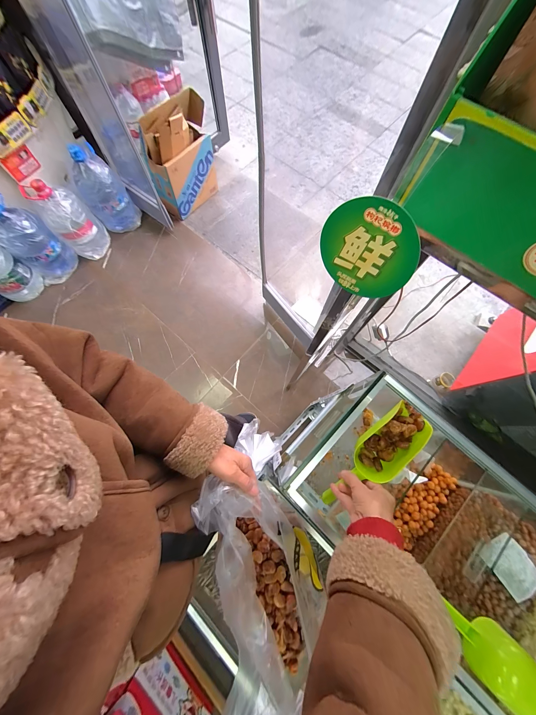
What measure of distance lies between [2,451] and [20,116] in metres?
1.707

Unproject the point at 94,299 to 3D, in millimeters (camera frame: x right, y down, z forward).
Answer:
(-1020, -340, 1431)

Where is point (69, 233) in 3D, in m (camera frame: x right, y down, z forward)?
(-1.032, -0.646, 1.269)

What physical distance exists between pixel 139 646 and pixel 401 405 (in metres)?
0.501

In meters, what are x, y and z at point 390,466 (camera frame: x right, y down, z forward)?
(0.216, 0.192, 0.430)

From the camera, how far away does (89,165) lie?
124.9cm

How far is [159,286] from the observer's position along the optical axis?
1473mm

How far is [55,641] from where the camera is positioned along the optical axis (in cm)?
14.5

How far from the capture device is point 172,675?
33.94 inches

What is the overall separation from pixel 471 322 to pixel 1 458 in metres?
1.905

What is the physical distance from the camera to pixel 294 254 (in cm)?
153.4

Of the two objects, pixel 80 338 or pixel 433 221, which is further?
pixel 80 338

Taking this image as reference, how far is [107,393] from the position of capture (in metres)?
0.334

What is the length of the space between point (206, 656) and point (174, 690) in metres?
0.145

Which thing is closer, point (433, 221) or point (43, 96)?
point (433, 221)

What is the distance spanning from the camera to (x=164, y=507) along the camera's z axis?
0.369m

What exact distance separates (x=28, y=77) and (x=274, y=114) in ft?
5.027

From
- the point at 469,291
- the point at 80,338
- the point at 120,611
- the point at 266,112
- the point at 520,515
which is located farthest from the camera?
the point at 266,112

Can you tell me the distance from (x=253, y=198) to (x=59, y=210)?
108.7 cm

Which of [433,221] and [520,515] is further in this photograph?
[520,515]

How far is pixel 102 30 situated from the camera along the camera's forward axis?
3.887 ft

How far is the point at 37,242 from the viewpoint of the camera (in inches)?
48.43

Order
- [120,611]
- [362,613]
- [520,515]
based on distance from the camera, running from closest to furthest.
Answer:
[120,611] < [362,613] < [520,515]
